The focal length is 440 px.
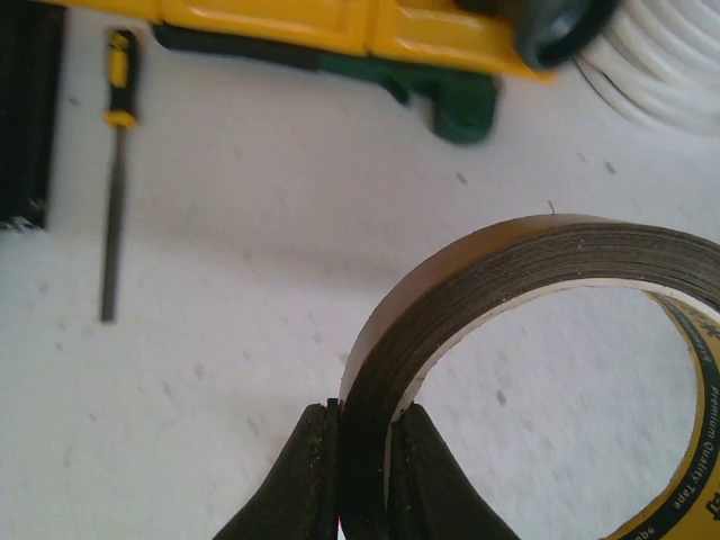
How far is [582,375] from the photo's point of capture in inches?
10.36

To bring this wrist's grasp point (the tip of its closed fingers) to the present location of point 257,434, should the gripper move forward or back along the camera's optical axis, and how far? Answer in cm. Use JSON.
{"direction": "forward", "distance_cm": 13.7}

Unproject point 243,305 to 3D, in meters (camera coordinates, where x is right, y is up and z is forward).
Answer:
(-0.070, -0.017, 0.247)

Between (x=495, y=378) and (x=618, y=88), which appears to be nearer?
(x=495, y=378)

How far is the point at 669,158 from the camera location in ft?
1.01

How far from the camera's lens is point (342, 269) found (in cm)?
25.9

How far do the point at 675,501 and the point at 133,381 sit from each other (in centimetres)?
23.6

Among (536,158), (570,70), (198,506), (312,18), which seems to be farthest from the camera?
(570,70)

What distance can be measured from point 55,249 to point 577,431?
31.5 cm

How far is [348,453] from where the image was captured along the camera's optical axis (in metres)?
0.08

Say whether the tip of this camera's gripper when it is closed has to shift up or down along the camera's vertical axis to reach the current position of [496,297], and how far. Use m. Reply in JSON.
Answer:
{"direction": "up", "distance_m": 0.030}

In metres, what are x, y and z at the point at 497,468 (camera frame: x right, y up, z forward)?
(0.073, -0.108, 0.244)

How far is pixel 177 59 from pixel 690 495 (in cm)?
32.6

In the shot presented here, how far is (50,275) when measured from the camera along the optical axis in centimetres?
23.7

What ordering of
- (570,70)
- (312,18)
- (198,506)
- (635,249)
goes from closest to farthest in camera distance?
(635,249) < (198,506) < (312,18) < (570,70)

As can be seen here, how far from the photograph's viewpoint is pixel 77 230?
245 mm

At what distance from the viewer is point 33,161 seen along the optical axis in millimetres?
234

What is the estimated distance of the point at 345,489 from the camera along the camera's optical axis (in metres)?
0.09

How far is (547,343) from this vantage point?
0.27m

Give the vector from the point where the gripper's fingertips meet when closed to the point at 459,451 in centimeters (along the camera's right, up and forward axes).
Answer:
(5.1, -6.5, 14.8)

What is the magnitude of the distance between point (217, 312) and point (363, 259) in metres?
0.09

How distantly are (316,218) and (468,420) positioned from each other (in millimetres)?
146

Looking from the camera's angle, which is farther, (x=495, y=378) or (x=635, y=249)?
(x=495, y=378)

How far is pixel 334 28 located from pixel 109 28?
0.482ft

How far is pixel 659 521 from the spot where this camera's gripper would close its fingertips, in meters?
0.08

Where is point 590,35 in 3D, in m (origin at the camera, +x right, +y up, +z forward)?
(0.123, 0.132, 0.238)

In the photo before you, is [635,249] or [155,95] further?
[155,95]
